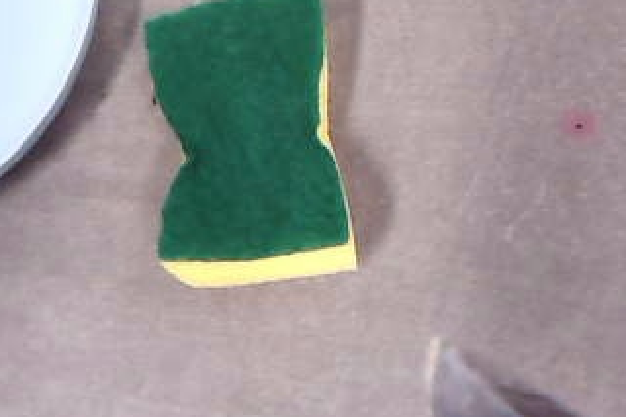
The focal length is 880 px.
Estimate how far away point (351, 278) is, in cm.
31.6
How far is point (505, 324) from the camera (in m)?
0.296
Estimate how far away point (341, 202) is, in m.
0.293
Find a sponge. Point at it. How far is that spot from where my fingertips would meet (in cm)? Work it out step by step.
Where the fingertips would meet: pixel (194, 363), depth ≈ 13.4 cm
Sponge: pixel (255, 210), depth ≈ 29.8 cm
Ahead = object depth − fingertip depth = 29.8 − 13.4 = 16.4 cm
Right of the fingertips ≈ 2.0 cm
Down from the fingertips ≈ -2.0 cm
Total distance = √(ahead² + right² + down²) = √(16.4² + 2.0² + (-2.0)²) = 16.6 cm
